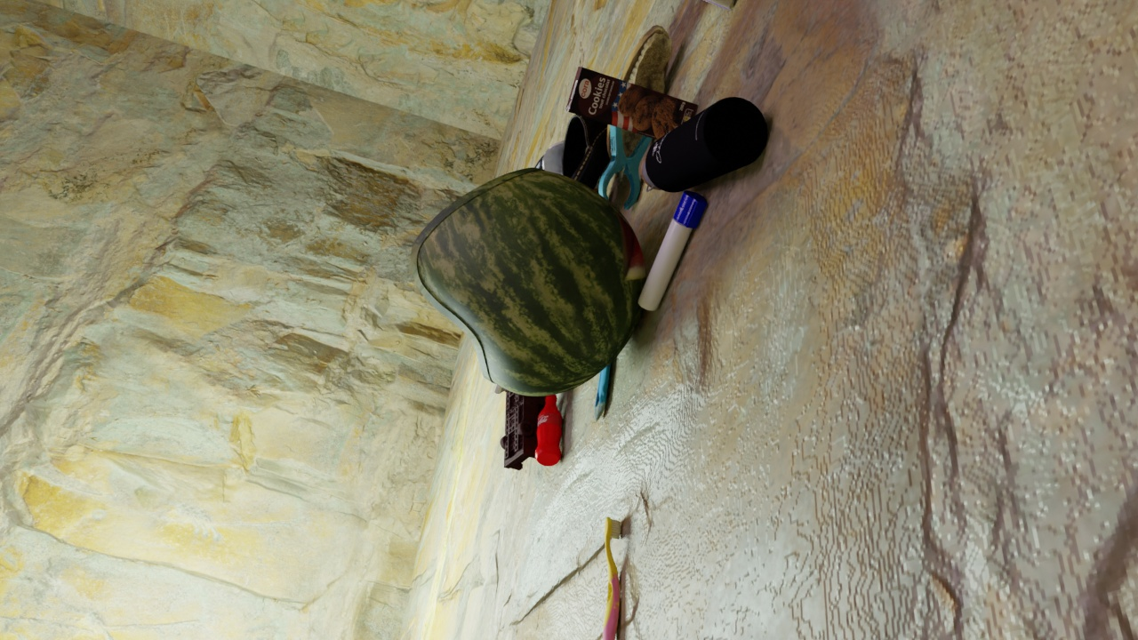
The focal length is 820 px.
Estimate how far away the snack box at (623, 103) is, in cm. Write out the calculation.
Opposite edges: (575, 75), (695, 114)
Real size across the view ≈ 14.5 cm
Size in pixels = sqrt((695 - 575)^2 + (114 - 75)^2) = 126 px
Depth = focal length * real size / size in pixels = 820 * 14.5 / 126 = 94.4 cm
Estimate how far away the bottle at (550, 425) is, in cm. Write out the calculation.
Opposite edges: (551, 395), (547, 466)
Real size across the view ≈ 10.3 cm
Size in pixels = sqrt((551 - 547)^2 + (466 - 395)^2) = 71 px
Depth = focal length * real size / size in pixels = 820 * 10.3 / 71 = 119.0 cm
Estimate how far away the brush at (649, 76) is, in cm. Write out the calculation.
Opposite edges: (669, 34), (623, 138)
Real size across the view ≈ 15.3 cm
Size in pixels = sqrt((669 - 623)^2 + (138 - 34)^2) = 114 px
Depth = focal length * real size / size in pixels = 820 * 15.3 / 114 = 110.1 cm
